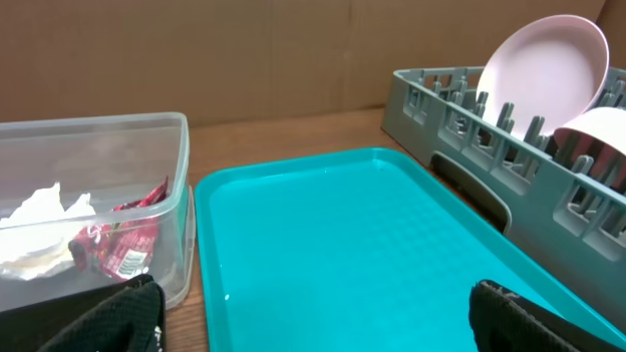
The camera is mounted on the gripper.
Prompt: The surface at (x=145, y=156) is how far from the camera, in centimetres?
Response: 37.5

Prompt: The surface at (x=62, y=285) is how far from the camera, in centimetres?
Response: 23.5

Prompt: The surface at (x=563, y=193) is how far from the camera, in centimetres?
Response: 30.4

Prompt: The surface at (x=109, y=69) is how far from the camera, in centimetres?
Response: 50.5

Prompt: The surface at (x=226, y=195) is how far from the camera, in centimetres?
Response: 41.3

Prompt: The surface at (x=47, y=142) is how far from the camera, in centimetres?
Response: 34.2

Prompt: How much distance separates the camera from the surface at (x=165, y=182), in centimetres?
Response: 36.3

